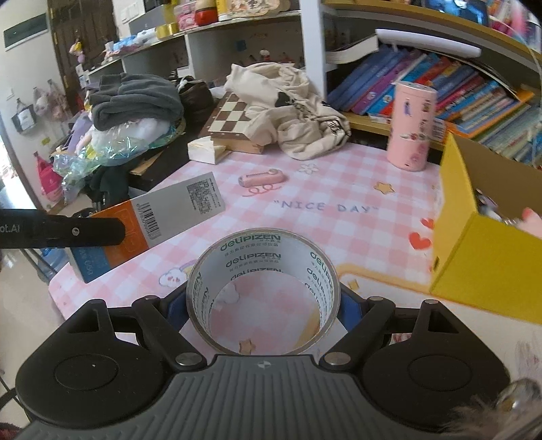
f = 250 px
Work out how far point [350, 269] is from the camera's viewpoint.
approx. 10.9 in
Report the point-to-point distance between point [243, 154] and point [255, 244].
approx. 15.8 in
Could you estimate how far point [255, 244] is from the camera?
approx. 5.7 in
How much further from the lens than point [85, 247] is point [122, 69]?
approx. 27.0 in
